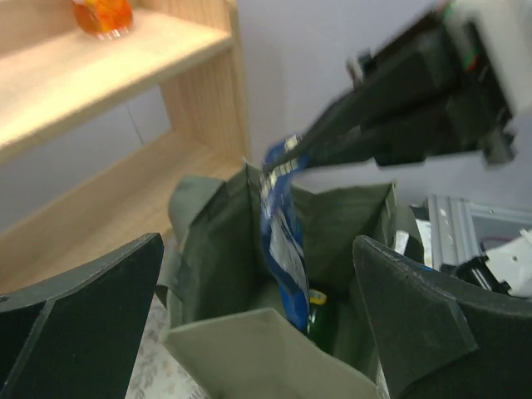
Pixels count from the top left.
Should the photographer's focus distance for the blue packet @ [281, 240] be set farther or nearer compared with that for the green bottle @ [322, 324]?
Nearer
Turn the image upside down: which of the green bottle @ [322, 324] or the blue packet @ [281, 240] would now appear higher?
The green bottle
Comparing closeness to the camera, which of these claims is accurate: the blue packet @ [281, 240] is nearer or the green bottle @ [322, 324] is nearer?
The blue packet is nearer
